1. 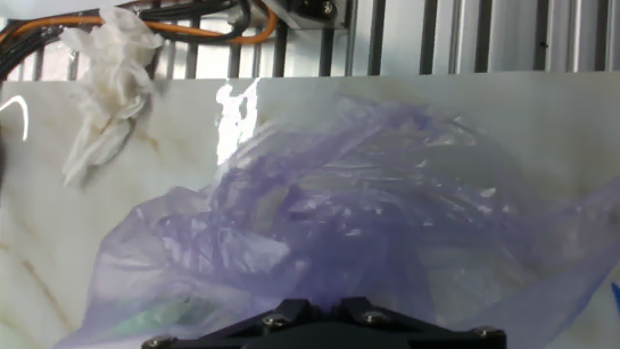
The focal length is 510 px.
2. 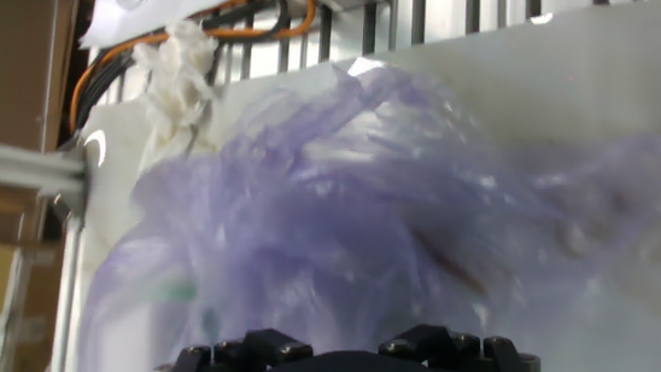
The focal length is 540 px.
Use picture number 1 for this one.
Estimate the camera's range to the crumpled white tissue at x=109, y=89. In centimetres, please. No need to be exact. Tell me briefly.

The depth is 44 centimeters.

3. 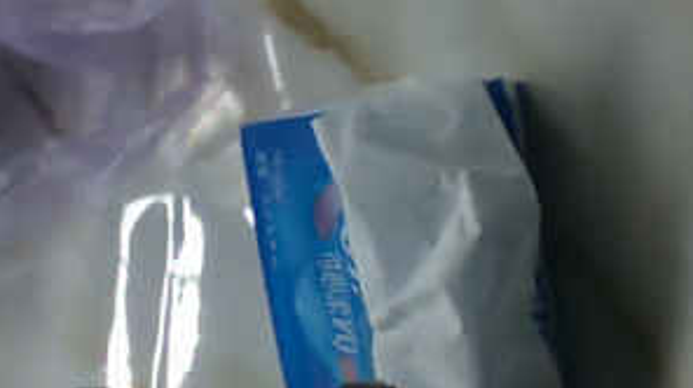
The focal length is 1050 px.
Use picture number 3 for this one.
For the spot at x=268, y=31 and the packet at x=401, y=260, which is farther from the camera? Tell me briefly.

The spot at x=268, y=31 is further.

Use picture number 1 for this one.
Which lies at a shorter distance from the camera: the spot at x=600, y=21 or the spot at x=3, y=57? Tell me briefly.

It looks like the spot at x=600, y=21 is nearer.

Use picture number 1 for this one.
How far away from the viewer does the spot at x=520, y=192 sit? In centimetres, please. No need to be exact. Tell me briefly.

Roughly 35 centimeters.

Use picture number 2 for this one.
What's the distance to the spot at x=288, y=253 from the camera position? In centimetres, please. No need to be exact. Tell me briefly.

Roughly 25 centimeters from the viewpoint.

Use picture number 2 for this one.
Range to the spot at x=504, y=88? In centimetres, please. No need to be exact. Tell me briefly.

Close to 34 centimeters.

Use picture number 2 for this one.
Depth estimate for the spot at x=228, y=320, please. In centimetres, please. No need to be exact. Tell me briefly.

The depth is 25 centimeters.

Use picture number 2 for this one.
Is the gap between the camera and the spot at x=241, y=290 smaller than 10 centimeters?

No

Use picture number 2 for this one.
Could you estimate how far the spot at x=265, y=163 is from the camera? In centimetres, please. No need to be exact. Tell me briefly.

About 28 centimeters from the camera.

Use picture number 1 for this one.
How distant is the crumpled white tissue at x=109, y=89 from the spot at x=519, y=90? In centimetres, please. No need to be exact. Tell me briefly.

Looks like 32 centimeters.

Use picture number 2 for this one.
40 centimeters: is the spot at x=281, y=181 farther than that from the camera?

No

